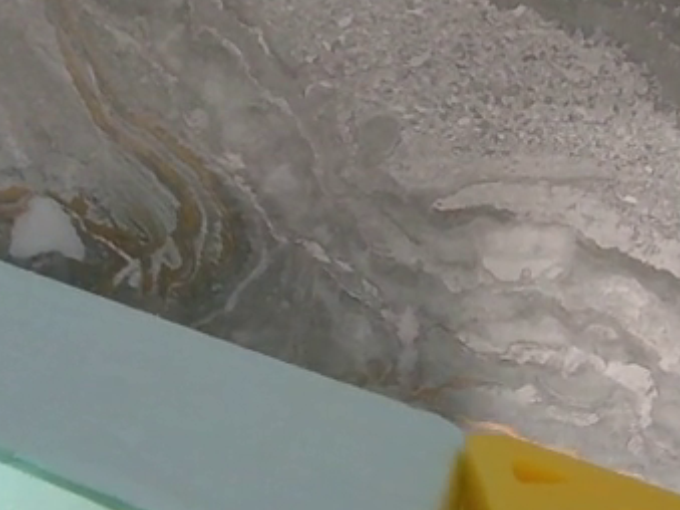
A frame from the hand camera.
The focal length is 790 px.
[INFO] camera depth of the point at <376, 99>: 8 in.
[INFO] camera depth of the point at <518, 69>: 8 in.
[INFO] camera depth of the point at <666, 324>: 8 in.
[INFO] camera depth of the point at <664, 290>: 8 in.
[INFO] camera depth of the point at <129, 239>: 9 in.
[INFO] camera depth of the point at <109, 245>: 9 in.
